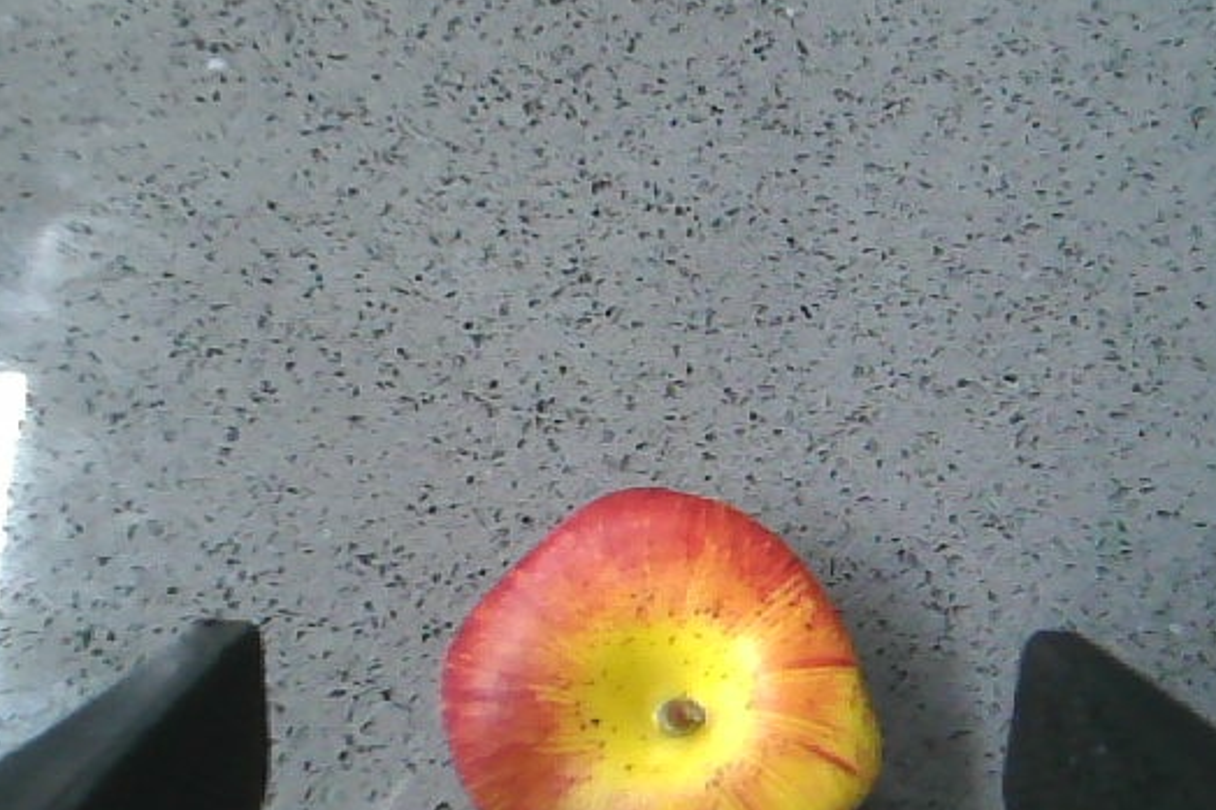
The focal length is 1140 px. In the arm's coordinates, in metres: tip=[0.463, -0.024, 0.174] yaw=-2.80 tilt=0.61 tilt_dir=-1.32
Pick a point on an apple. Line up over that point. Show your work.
Apple: pixel (662, 725)
Spot straight below the gripper: (619, 707)
Error right in the picture ≈ 0.006 m
Error up in the picture ≈ -0.003 m
Picture right, in the arm's axes = (cos(yaw), sin(yaw)) = (cos(-2.80), sin(-2.80)) = (-0.942, -0.335)
Picture up, in the arm's axes = (-sin(yaw), cos(yaw)) = (0.335, -0.942)
Move = error right × picture right + error up × picture up = 0.006 × (-0.942, -0.335) + (-0.003) × (0.335, -0.942) = (-0.007, 0.001) m
Target = tip + move = (0.463, -0.024) + (-0.007, 0.001) = (0.456, -0.023) m
Distance to move = √((-0.007)² + 0.001²) = 0.007 m
Lined up to begin with (within 0.02 m)? 0.007 < 0.02, so yes
